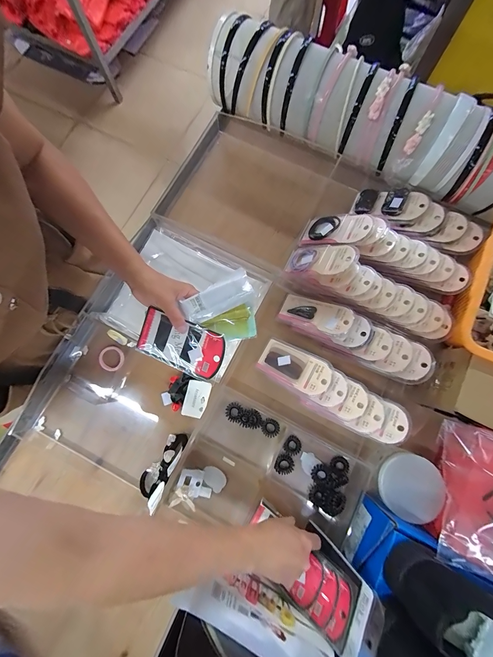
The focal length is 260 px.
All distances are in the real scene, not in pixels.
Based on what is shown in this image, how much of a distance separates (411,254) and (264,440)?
0.44m

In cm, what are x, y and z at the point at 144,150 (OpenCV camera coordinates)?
(-60.5, -106.1, 157.1)

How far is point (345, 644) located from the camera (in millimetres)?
341

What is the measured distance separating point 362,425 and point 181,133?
1.82 metres

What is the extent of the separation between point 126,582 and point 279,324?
427 mm

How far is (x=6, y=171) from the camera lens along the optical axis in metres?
0.21

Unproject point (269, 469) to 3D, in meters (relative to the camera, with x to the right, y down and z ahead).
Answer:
(0.042, 0.257, 0.479)

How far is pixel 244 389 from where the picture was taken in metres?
0.52

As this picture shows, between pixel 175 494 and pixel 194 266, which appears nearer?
pixel 175 494

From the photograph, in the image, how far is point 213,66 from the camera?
1.678ft

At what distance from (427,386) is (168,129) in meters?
1.87

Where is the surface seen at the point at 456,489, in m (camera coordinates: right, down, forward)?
(0.285, 0.218, 0.359)

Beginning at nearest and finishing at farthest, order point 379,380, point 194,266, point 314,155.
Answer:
point 379,380
point 194,266
point 314,155

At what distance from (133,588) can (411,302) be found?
541mm

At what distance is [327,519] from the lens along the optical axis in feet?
1.49

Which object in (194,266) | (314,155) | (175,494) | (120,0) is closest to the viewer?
(175,494)

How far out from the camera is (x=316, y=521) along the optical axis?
452 millimetres

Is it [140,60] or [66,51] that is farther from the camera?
[140,60]

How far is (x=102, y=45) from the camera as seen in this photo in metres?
1.30

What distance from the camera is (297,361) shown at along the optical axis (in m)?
0.47

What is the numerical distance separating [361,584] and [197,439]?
1.030ft

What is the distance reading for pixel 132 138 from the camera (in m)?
1.57

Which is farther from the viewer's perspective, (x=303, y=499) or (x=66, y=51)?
(x=66, y=51)
